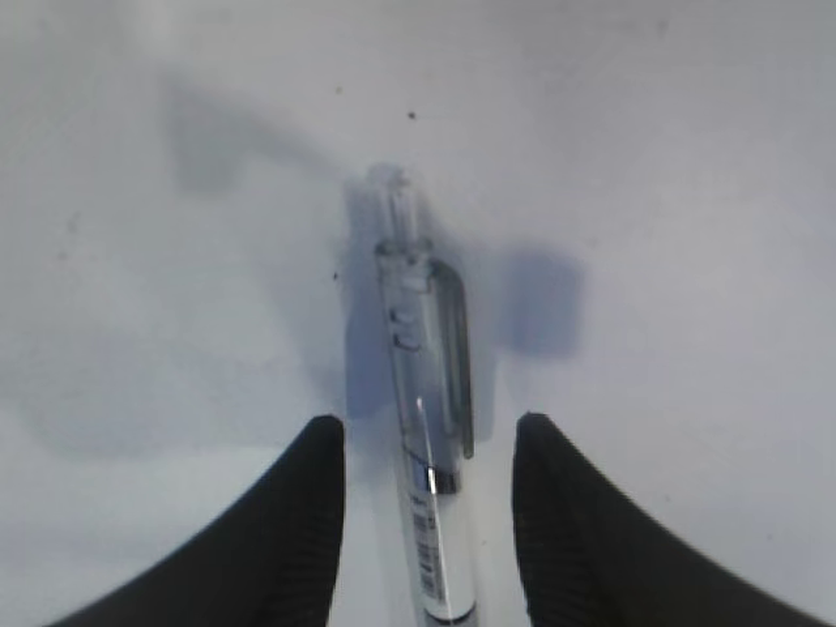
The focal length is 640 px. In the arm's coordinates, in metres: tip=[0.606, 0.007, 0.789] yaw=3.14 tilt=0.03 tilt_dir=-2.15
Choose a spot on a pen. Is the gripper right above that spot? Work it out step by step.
Pen: at (422, 290)
Spot straight below the gripper: (429, 449)
Error right in the image ≈ -0.002 m
Error up in the image ≈ 0.033 m
Image right, in the arm's axes = (cos(yaw), sin(yaw)) = (cos(3.14), sin(3.14)) = (-1.000, 0.002)
Image up, in the arm's axes = (-sin(yaw), cos(yaw)) = (-0.002, -1.000)
Move = error right * image right + error up * image up = -0.002 * (-1.000, 0.002) + 0.033 * (-0.002, -1.000) = (0.002, -0.033) m
New position = tip + move = (0.606, 0.007) + (0.002, -0.033) = (0.608, -0.026) m
Distance to move = sqrt(0.002^2 + (-0.033)^2) = 0.033 m
Lined up (within 0.02 m)? 0.033 >= 0.02, so no
